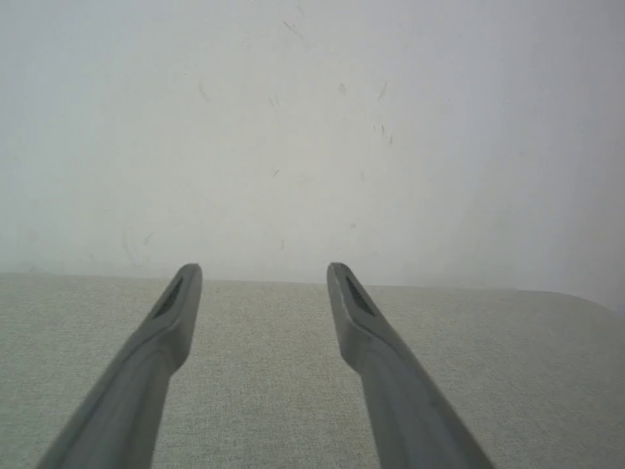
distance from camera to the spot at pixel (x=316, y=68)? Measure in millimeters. 466
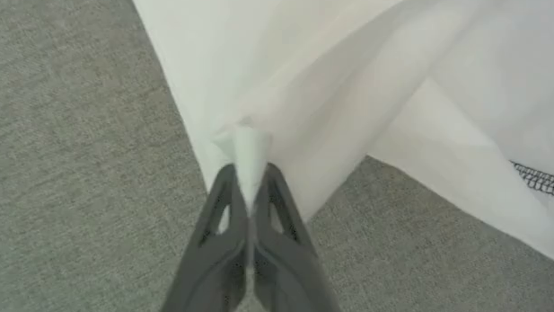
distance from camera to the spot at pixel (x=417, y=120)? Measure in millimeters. 171
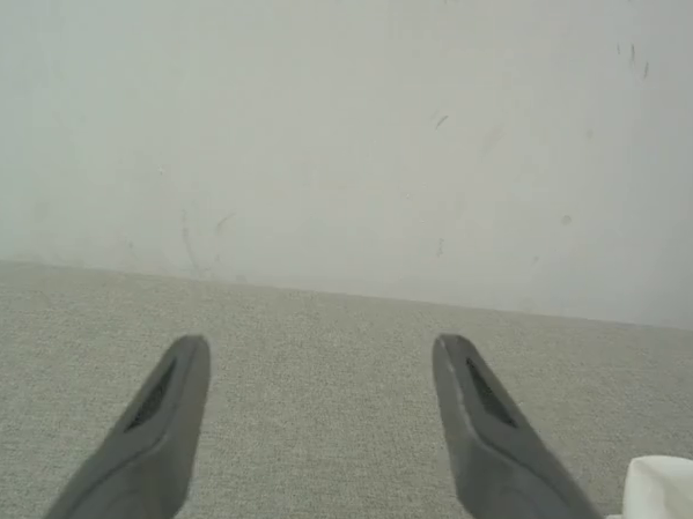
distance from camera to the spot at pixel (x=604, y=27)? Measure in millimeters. 521
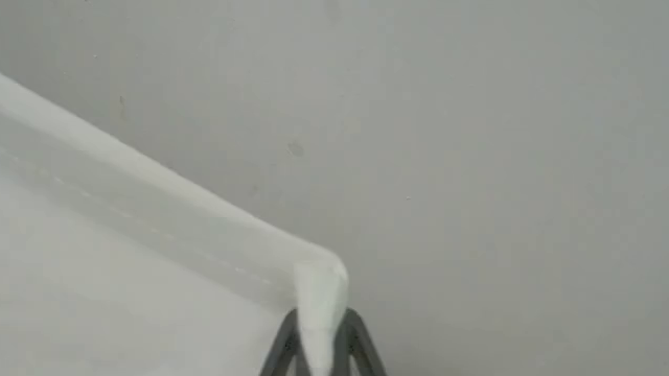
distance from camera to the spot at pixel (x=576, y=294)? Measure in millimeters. 300
